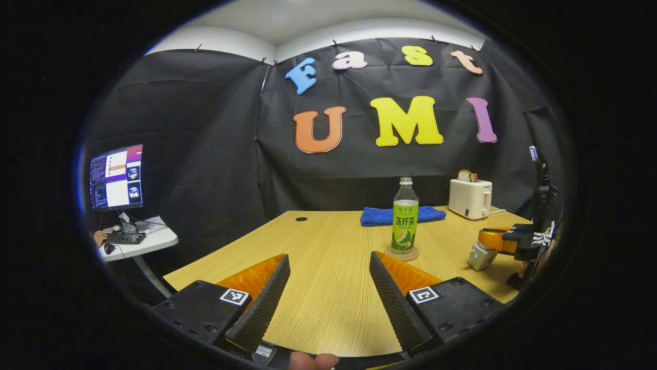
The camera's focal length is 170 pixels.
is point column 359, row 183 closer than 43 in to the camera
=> yes
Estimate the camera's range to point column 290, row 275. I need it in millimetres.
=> 290
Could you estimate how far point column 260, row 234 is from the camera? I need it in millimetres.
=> 525
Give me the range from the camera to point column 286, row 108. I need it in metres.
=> 0.847
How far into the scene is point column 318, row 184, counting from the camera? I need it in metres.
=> 0.816
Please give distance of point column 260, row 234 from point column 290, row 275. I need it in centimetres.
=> 28.6
